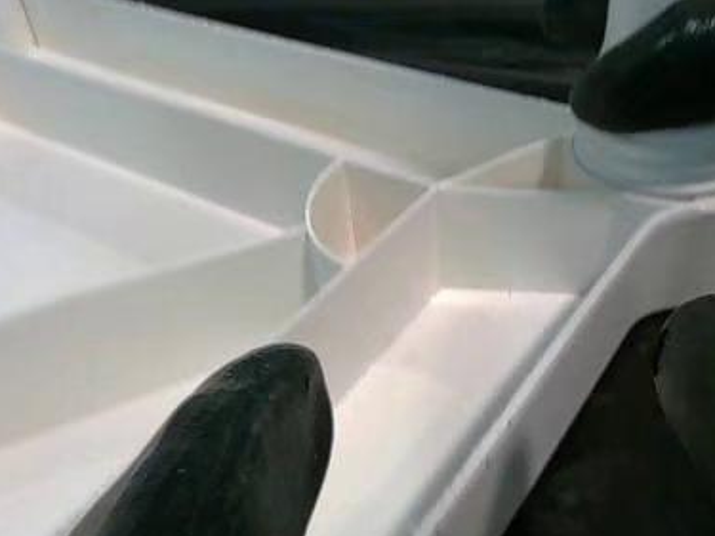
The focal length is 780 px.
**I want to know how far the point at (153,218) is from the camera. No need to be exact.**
Roughly 26 cm.

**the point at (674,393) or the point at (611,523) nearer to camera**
The point at (674,393).

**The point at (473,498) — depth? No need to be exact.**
Roughly 13 cm.

